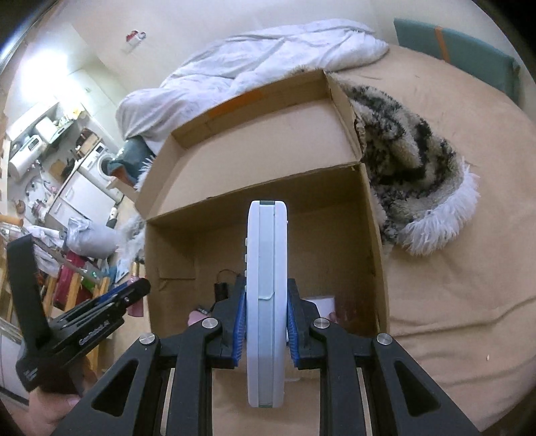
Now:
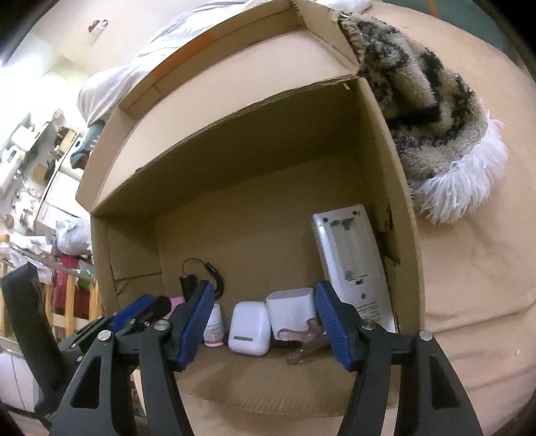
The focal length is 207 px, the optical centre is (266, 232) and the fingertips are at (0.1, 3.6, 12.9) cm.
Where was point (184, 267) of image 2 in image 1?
[219, 276]
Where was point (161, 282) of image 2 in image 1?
[194, 286]
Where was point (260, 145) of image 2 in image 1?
[291, 196]
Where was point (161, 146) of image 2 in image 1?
[217, 183]
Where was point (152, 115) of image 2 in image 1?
[204, 150]
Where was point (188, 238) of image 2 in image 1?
[225, 254]
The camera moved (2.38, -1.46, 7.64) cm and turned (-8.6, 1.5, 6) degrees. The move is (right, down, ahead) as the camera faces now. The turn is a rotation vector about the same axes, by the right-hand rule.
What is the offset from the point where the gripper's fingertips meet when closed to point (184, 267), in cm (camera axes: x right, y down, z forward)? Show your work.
Same point in image 1: (219, 276)
Lens distortion: too large to triangulate
Depth: about 24.7 cm
Right of the camera: about -10.5 cm
Down from the camera: about 4.5 cm
Offset = (right, down, depth) - fingertips = (-10.5, 4.5, 24.7) - (0.1, 3.6, 12.9) = (-10.6, 0.9, 11.8) cm
Would the fingertips close on that exact spot? no
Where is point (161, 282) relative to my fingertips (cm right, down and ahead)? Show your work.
Same point in image 1: (194, 286)
Lens distortion: too large to triangulate
Depth: about 26.0 cm
Right of the camera: about -14.9 cm
Down from the camera: about 7.0 cm
Offset = (right, down, depth) - fingertips = (-14.9, 7.0, 26.0) - (0.1, 3.6, 12.9) = (-15.0, 3.4, 13.1) cm
Would the fingertips close on that exact spot? no
